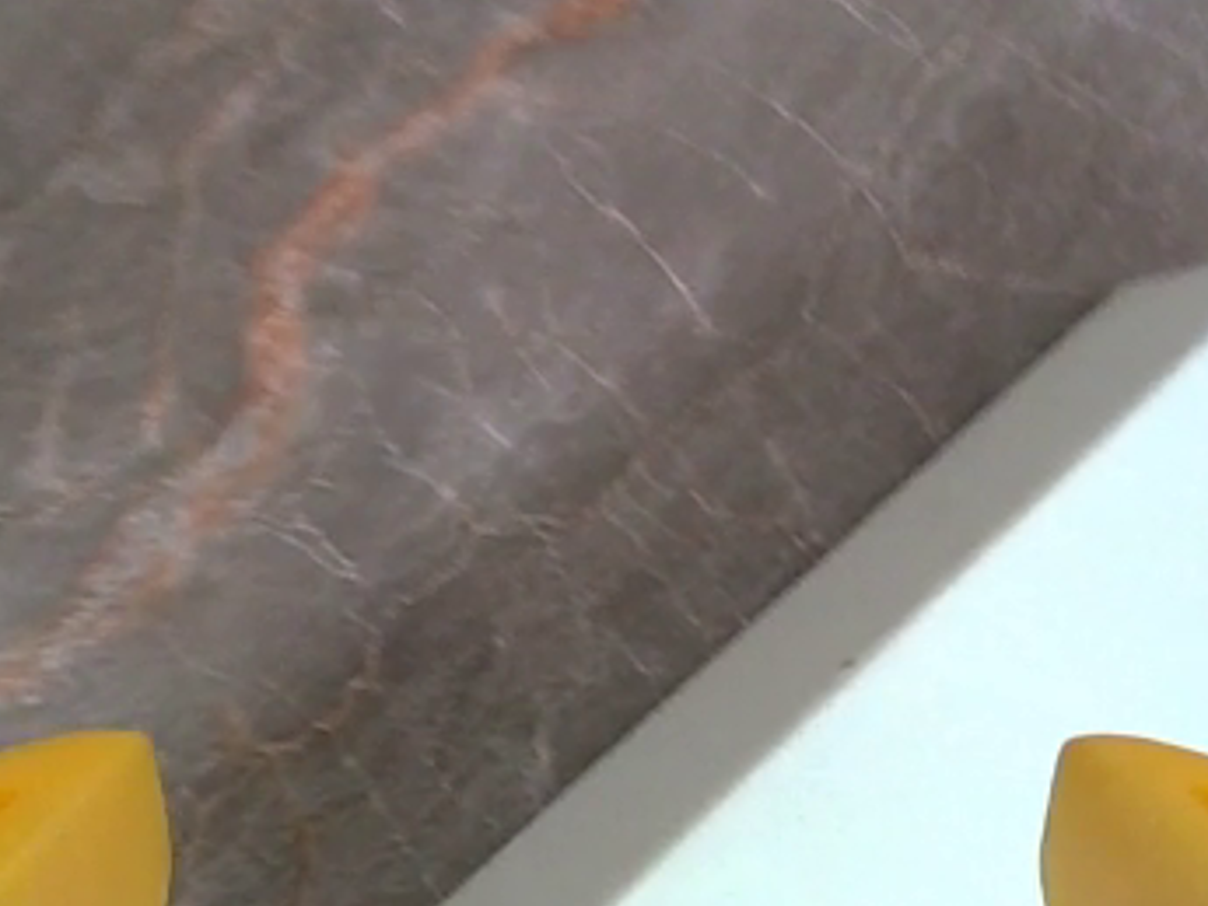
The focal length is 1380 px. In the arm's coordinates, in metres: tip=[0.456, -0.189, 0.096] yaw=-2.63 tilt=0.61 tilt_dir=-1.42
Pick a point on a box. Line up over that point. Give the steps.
Box: at (1129, 704)
Going straight down, the gripper lands at: (455, 637)
Error right in the picture ≈ 0.067 m
Error up in the picture ≈ -0.005 m
Picture right, in the arm's axes = (cos(yaw), sin(yaw)) = (cos(-2.63), sin(-2.63)) = (-0.872, -0.490)
Picture up, in the arm's axes = (-sin(yaw), cos(yaw)) = (0.490, -0.872)
Move = error right × picture right + error up × picture up = 0.067 × (-0.872, -0.490) + (-0.005) × (0.490, -0.872) = (-0.061, -0.028) m
New position = tip + move = (0.456, -0.189) + (-0.061, -0.028) = (0.395, -0.217) m
Distance to move = √((-0.061)² + (-0.028)²) = 0.067 m
Lined up to begin with (within 0.02 m)? 0.067 ≥ 0.02, so no
